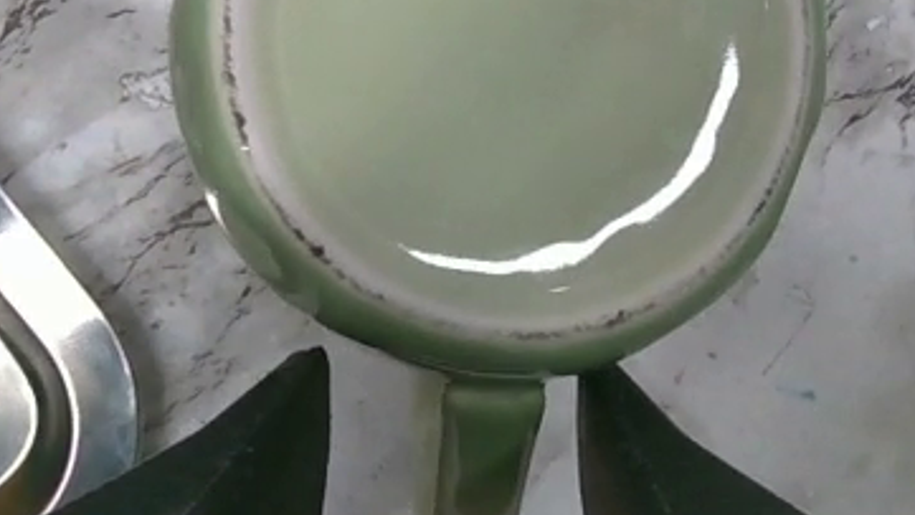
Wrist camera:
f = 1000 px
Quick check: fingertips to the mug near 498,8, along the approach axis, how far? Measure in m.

0.013 metres

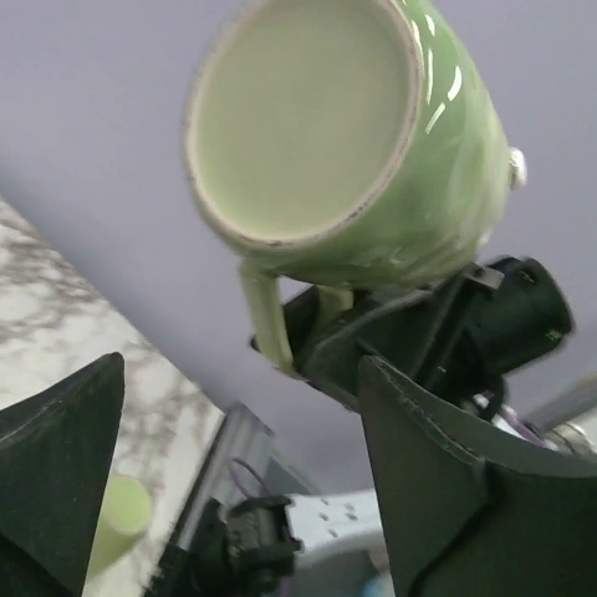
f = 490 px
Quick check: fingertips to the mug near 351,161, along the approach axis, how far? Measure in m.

0.019 metres

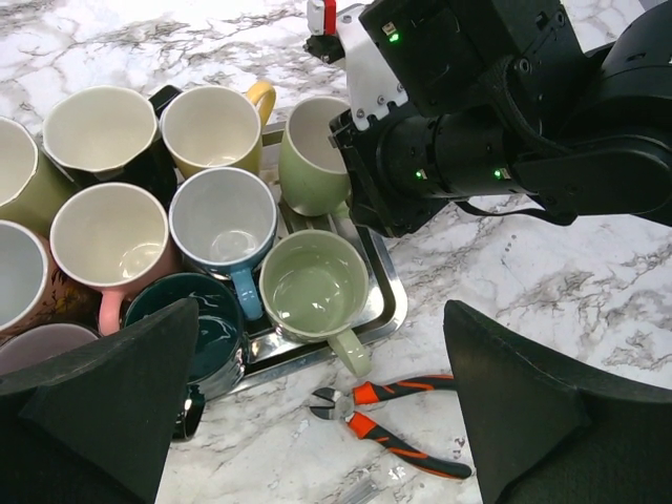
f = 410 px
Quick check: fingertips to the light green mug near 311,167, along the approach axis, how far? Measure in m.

0.190 metres

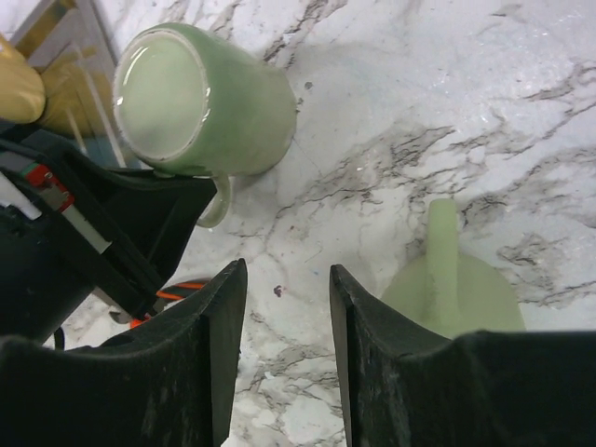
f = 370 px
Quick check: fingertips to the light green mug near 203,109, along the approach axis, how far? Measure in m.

0.086 metres

